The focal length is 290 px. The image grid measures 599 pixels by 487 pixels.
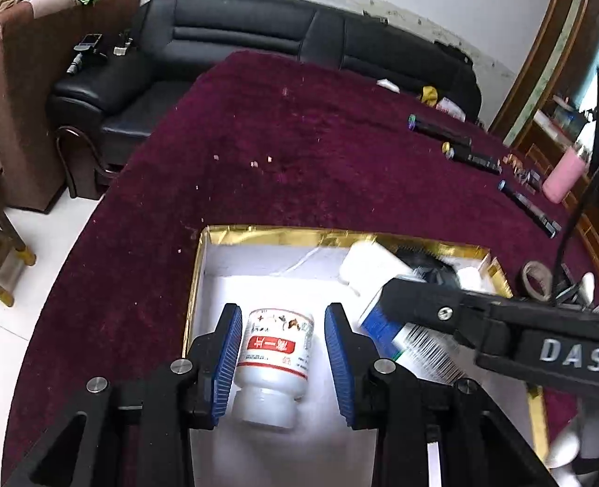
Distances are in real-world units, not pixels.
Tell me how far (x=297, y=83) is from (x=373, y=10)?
127.4 cm

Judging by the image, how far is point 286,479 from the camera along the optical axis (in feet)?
0.35

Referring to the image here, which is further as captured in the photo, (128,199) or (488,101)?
(488,101)

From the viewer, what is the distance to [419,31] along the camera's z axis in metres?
1.17

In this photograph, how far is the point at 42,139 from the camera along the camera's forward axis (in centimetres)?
70.8

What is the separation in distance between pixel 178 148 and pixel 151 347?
0.18m

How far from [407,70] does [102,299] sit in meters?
1.51

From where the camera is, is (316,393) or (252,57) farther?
(252,57)

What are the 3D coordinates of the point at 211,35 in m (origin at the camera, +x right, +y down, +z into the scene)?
(-0.377, -0.934, 0.993)

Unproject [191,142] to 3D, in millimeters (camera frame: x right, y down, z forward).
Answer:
(-100, -95, 243)

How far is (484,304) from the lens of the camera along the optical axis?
0.266ft

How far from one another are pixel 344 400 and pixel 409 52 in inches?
60.53

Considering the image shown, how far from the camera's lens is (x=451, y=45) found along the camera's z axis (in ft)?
3.93

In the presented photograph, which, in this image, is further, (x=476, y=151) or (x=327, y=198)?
(x=476, y=151)

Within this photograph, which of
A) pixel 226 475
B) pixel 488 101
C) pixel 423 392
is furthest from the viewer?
pixel 488 101

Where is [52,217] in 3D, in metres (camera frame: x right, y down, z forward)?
(-1.051, -0.109, 0.887)

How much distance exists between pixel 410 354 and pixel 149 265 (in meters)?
0.16

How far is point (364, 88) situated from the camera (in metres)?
0.47

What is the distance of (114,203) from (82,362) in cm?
11.8

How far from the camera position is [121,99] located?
0.81m

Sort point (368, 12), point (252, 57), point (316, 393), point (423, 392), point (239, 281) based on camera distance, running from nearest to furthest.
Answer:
point (423, 392)
point (316, 393)
point (239, 281)
point (252, 57)
point (368, 12)

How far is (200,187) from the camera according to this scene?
21.2 centimetres

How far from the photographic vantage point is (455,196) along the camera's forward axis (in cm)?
32.0
